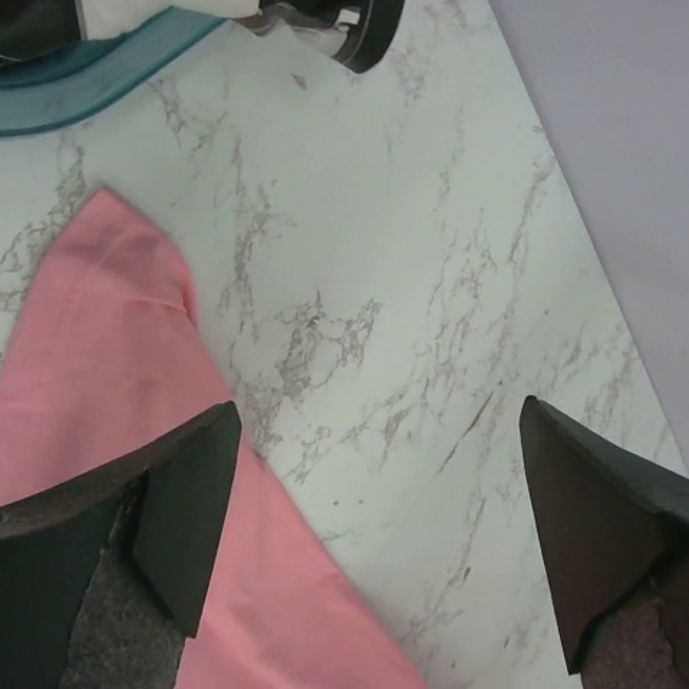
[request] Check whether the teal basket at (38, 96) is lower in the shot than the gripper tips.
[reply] No
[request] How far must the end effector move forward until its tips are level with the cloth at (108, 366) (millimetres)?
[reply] 98mm
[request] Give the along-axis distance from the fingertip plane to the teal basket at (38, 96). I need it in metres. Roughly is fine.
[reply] 0.10m
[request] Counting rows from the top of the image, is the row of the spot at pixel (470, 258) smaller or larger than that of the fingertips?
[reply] Smaller
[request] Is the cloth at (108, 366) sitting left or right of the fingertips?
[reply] Left
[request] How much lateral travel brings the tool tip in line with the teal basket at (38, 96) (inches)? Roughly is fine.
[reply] Left 5in
